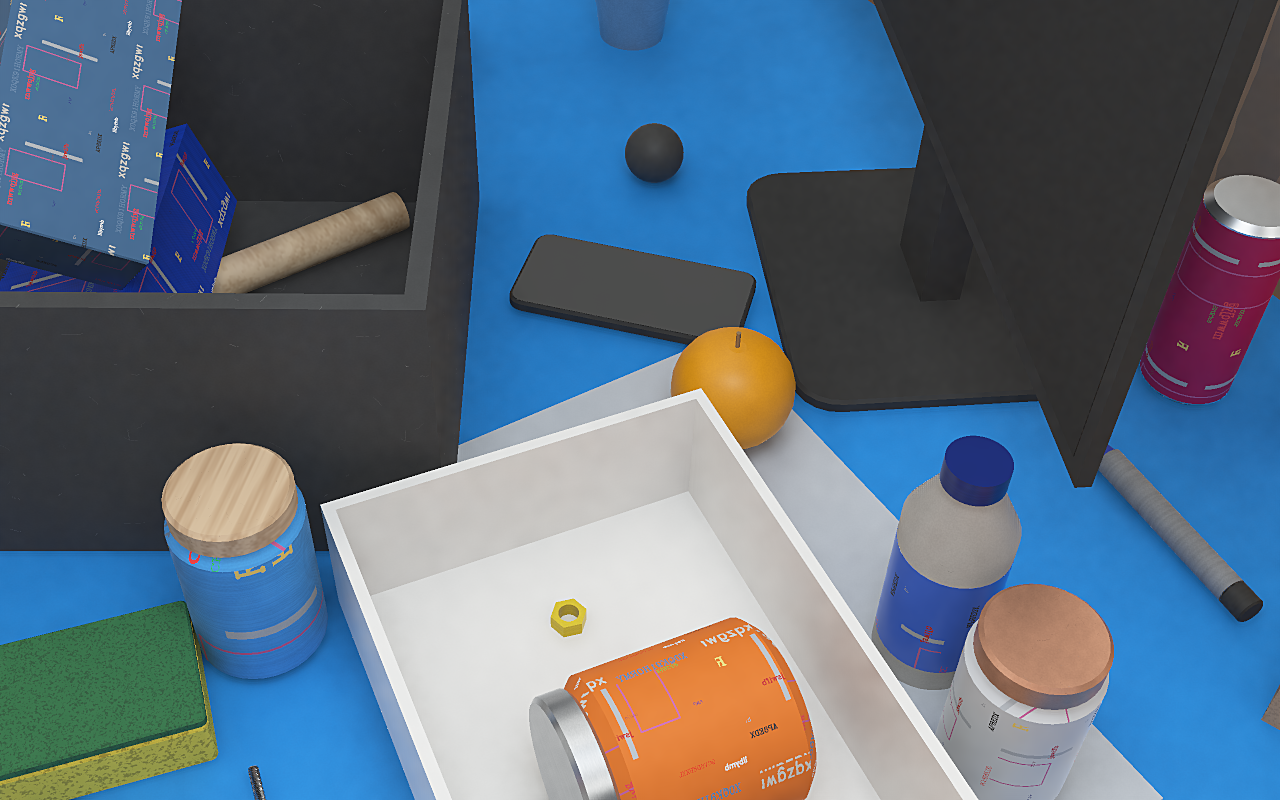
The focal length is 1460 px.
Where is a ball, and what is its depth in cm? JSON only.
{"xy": [654, 153], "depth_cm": 96.7}
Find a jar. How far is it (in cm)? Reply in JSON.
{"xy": [1026, 692], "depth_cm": 60.0}
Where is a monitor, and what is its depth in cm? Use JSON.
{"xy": [1042, 198], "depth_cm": 67.0}
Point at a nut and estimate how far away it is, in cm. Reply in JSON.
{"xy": [568, 610], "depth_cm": 73.4}
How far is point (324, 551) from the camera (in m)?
0.767
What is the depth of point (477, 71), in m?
1.085
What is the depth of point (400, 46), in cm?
88.1
